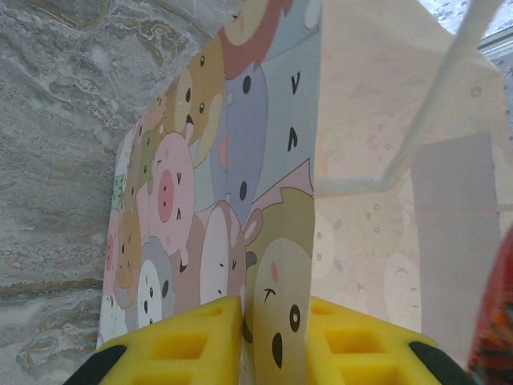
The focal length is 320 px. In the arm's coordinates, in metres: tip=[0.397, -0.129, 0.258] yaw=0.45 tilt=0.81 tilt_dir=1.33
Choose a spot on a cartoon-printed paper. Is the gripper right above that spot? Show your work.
Cartoon-printed paper: pixel (212, 212)
Going straight down, the gripper lands at: (122, 261)
Offset right in the image ≈ -0.005 m (as if seen from straight overhead; perspective puts the point's pixel right of the landing spot)
Offset up in the image ≈ 0.030 m
Image right, in the arm's axes = (cos(yaw), sin(yaw)) = (cos(0.45), sin(0.45)) = (0.900, 0.435)
Image up, in the arm's axes = (-sin(yaw), cos(yaw)) = (-0.435, 0.900)
Move = offset right * image right + offset up * image up = -0.005 * (0.900, 0.435) + 0.030 * (-0.435, 0.900) = (-0.018, 0.025) m
Target = tip + move = (0.397, -0.129) + (-0.018, 0.025) = (0.379, -0.104) m
Distance to move = sqrt((-0.018)^2 + 0.025^2) = 0.031 m
Lined up (within 0.02 m)? 0.031 >= 0.02, so no
